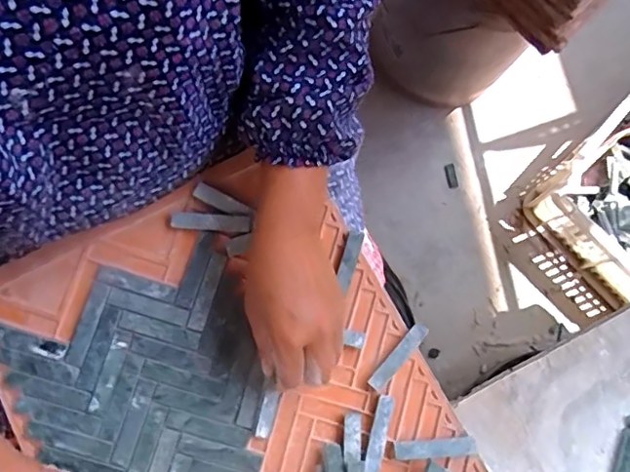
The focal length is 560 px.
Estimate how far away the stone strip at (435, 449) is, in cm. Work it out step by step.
Endpoints: (393, 452), (475, 444)
Actual size ≈ 6.3 cm
Size in pixels = √((475 - 393)² + (452 - 444)²) = 82 px
Depth = focal length · actual size / size in pixels = 560 · 6.3 / 82 = 43.0 cm
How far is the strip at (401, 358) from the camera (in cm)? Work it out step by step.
Endpoints: (424, 325), (372, 388)
Actual size ≈ 6.5 cm
Size in pixels = √((424 - 372)² + (388 - 325)²) = 82 px
Depth = focal length · actual size / size in pixels = 560 · 6.5 / 82 = 44.4 cm
